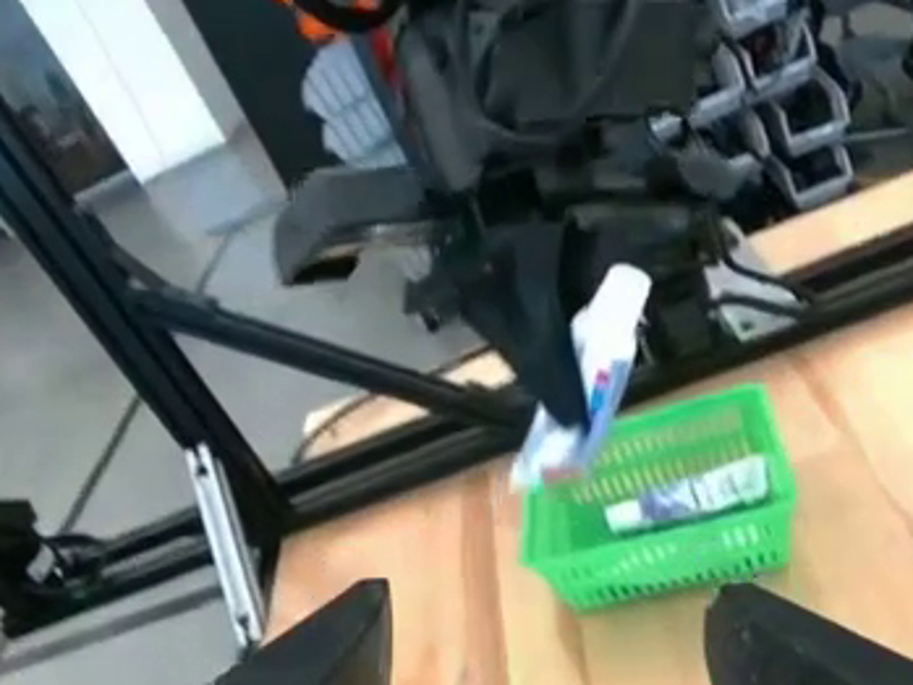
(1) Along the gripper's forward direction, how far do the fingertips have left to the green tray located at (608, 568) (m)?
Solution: Looks like 0.33 meters.
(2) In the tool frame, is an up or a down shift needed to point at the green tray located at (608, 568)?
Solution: It's down.
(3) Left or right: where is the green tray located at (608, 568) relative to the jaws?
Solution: From what I can see, right.
